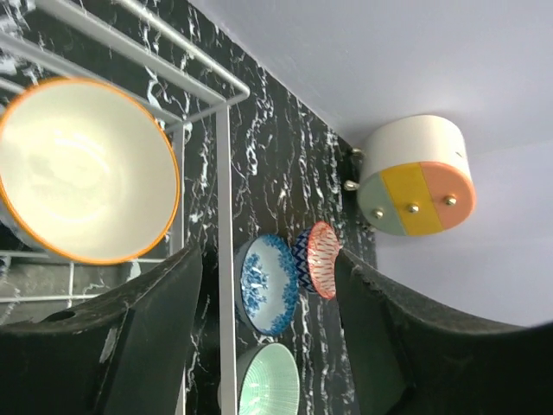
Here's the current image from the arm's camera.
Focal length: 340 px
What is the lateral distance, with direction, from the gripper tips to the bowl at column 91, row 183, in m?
Left: 0.109 metres.

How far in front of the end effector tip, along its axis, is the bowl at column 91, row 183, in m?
0.063 metres.

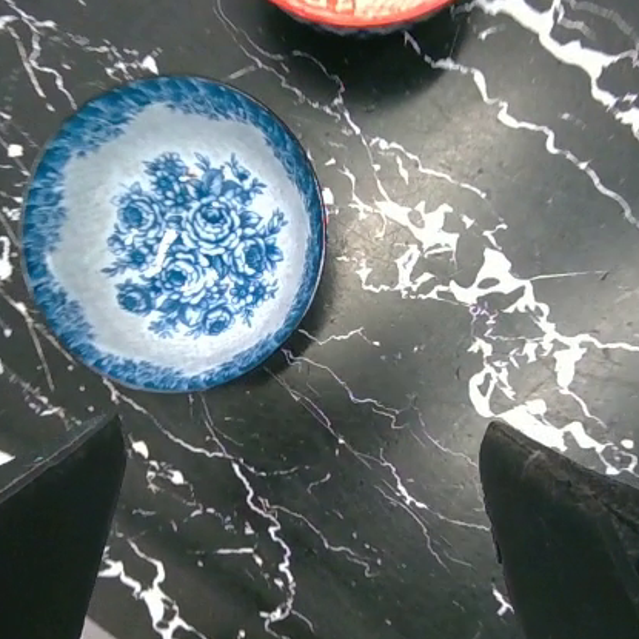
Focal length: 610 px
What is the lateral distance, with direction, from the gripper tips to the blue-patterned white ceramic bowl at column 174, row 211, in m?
Left: 0.057 metres.

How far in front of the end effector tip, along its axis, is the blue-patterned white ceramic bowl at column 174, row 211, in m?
0.138 metres.

